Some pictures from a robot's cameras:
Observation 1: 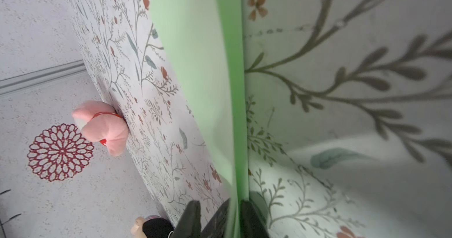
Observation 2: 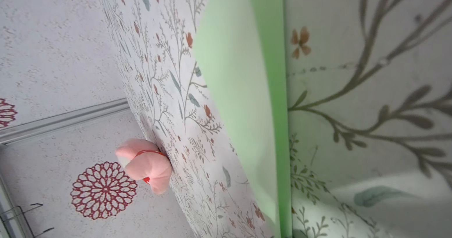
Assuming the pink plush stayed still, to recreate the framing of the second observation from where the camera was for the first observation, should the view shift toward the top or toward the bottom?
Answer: toward the top
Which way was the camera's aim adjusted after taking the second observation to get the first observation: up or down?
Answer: down
